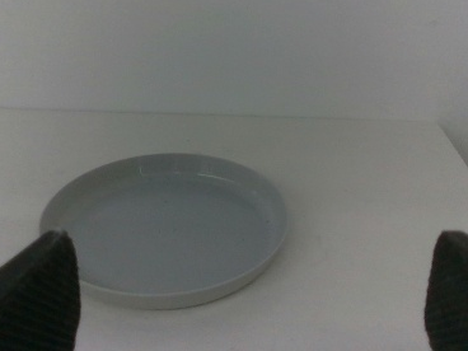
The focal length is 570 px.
The grey bowl at (167, 227) is at a depth of 45 centimeters.
Compared with the fingertips, the grey bowl at (167, 227) sits off to the side by 5 centimeters to the left.
